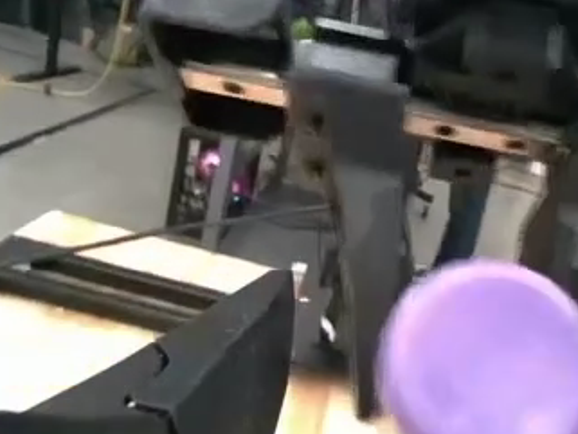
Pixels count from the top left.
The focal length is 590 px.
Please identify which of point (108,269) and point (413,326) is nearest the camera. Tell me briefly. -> Point (413,326) is closer to the camera.
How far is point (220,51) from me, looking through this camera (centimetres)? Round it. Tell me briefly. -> That's 16 cm.
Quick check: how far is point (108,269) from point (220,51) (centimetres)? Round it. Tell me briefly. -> Looks like 56 cm.
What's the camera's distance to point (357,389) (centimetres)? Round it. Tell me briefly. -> Estimated at 13 cm.
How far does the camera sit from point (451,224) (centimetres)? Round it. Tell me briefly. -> About 224 cm.
